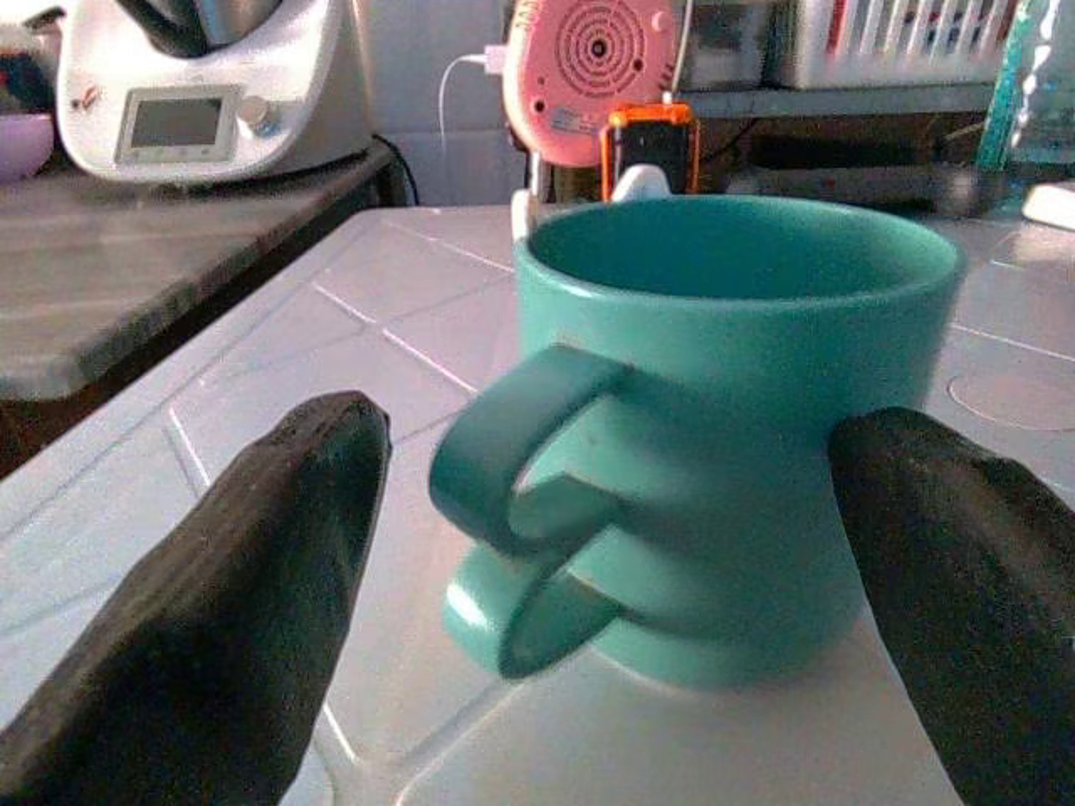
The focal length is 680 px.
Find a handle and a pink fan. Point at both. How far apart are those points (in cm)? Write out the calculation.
Handle: pixel (521, 613), depth: about 10.4 cm
Pink fan: pixel (583, 57), depth: about 51.5 cm
Gap in the image plane: about 29.1 cm
Depth gap = 51.5 - 10.4 = 41.1 cm
Distance = sqrt(gap in the image plane^2 + depth gap^2) = sqrt(29.1^2 + 41.1^2) = 50.4 cm
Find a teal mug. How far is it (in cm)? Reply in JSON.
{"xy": [702, 331], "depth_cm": 9.8}
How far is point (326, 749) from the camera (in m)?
0.140
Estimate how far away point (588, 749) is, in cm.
13.8
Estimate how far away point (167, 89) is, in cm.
66.7
